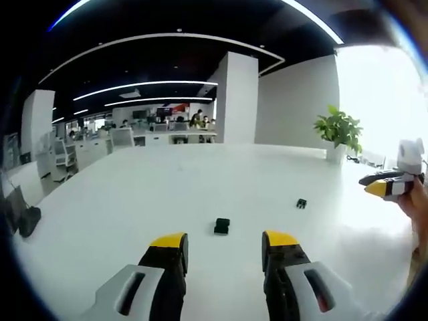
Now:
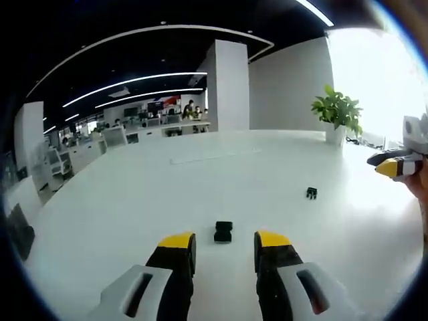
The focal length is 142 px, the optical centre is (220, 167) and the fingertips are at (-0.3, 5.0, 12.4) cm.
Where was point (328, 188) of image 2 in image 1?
[319, 202]
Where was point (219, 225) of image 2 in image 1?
[219, 221]
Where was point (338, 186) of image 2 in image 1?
[329, 200]
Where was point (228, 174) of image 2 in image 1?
[229, 182]
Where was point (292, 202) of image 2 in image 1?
[283, 209]
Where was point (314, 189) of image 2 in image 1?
[304, 200]
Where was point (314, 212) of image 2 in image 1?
[302, 221]
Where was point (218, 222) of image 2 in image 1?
[218, 218]
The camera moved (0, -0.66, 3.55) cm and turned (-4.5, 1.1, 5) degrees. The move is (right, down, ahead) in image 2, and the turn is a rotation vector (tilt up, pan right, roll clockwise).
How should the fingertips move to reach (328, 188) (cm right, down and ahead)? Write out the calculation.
Same point in image 1: (319, 202)
Lens distortion: too large to triangulate
Depth by eye ~ 21.5 cm
Right of the camera ~ 21.0 cm
Down from the camera ~ 4.1 cm
From the fingertips = (right, down, depth) - fingertips = (21.0, 4.1, 21.5) - (-0.3, 5.0, 12.4) = (21.3, -0.9, 9.1) cm
Between the fingers? no
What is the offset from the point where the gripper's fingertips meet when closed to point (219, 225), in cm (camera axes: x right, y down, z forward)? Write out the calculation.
Same point in image 1: (219, 221)
Lens distortion: small
Corrected for the turn = (219, 221) rotated by (4.5, -1.1, -5) degrees = (220, 209)
Disparity in y = 209 - 225 = -16 px
Pixels from centre = 209 - 167 = 42 px
Depth = (focal length * move down - pixels from centre * move ahead) / disparity = (142 * (-0.66) - 42 * 3.55) / (-16) = (-93.72 - 149.1) / (-16) = -242.82 / (-16) = 15.2 cm
Right of the camera ~ -0.1 cm
Down from the camera ~ 6.6 cm
From the fingertips = (right, down, depth) - fingertips = (-0.1, 6.6, 15.2) - (-0.3, 5.0, 12.4) = (0.2, 1.6, 2.8) cm
Between the fingers? no
